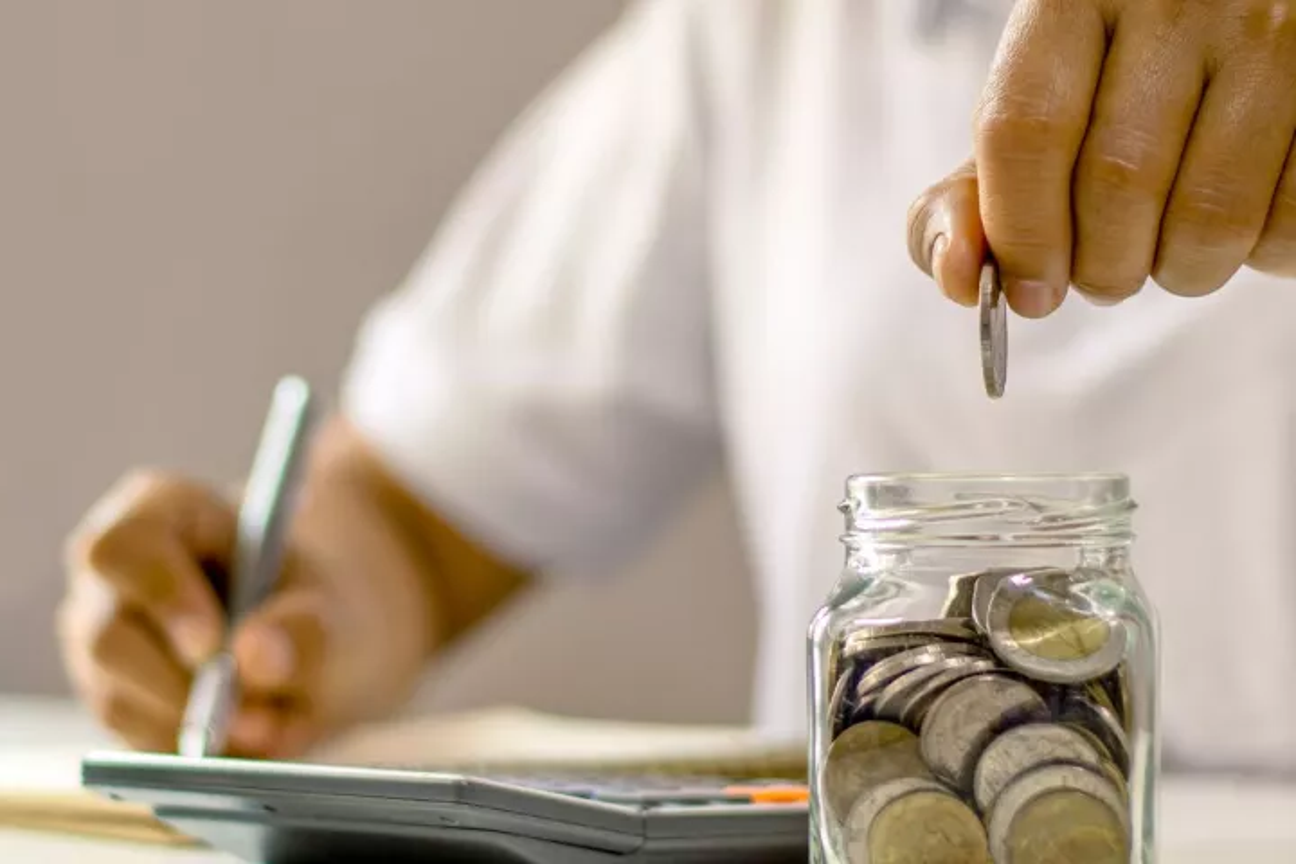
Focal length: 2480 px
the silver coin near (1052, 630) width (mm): 24
